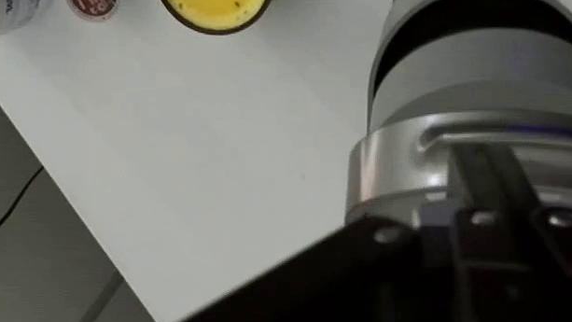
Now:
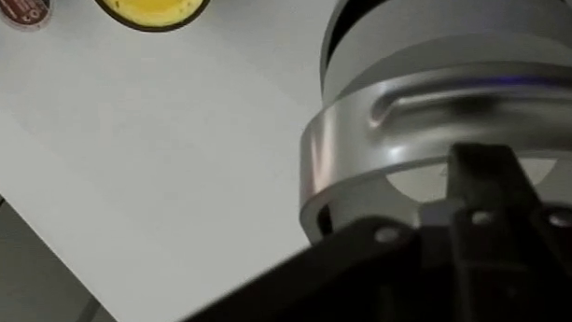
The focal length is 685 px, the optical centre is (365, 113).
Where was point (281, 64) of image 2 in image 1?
[320, 74]
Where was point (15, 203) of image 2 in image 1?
[58, 178]
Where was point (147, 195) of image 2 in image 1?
[182, 183]
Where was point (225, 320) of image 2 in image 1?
on the gripper
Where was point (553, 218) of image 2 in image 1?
on the gripper
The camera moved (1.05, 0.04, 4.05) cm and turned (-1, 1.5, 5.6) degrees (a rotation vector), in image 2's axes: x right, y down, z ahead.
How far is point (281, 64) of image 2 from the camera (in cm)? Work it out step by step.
In image 1: (320, 74)
Lens distortion: small
Without the rotation = (320, 74) rotated by (1, -1.5, -5.6) degrees = (298, 67)
Shift in x = 298 − 281 = 17 px
Pixels from centre = 298 − 365 = -67 px
Depth = (focal length × move right − pixels from centre × move ahead) ÷ shift = (685 × 1.05 − (-67) × 4.05) ÷ 17 = (719.25 − (-271.35)) ÷ 17 = 990.6 ÷ 17 = 58.3 cm
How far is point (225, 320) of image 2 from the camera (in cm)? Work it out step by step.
In image 1: it moves with the camera, so can't triangulate
Estimated depth ≈ 9.7 cm
